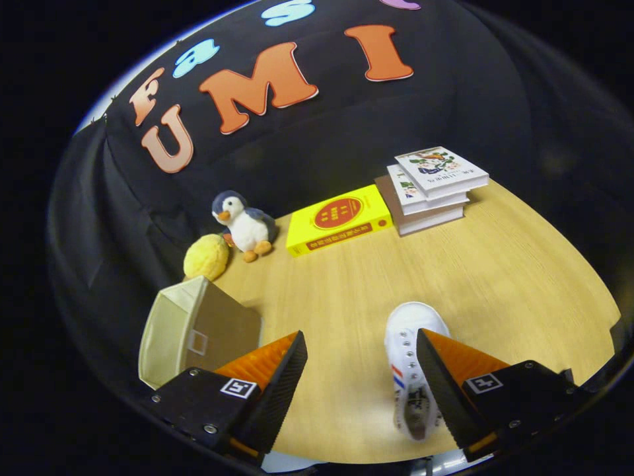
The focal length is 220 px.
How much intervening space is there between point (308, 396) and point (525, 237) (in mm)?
498

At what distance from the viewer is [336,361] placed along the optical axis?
0.887 feet

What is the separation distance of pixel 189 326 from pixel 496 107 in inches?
41.49

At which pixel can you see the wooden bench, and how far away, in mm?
(496,278), 248 mm

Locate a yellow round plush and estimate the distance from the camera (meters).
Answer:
[207, 256], 0.590 meters

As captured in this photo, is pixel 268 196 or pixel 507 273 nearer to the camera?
pixel 507 273

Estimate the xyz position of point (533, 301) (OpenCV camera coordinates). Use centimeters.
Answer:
(30.7, 10.5, 18.1)

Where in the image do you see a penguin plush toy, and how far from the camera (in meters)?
(246, 225), 0.584 meters

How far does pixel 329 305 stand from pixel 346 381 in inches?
6.25

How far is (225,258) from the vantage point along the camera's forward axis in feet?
2.119

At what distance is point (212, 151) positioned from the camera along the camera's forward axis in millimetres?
708

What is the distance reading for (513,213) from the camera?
0.325m

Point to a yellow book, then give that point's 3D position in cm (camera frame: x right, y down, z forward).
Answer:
[338,218], at (5.0, -5.4, 51.6)

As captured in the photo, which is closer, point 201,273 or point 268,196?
point 201,273

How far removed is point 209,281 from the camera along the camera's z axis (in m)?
0.331

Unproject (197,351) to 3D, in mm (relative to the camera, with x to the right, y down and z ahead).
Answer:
(-180, 175, 233)

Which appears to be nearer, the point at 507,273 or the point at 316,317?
the point at 507,273

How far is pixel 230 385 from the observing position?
6.7 cm

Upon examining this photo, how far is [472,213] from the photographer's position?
0.386m

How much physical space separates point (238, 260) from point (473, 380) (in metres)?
0.681

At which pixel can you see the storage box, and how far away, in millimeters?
(193, 326), 252 millimeters

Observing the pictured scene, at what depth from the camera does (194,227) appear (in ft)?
3.280

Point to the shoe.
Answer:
(409,360)
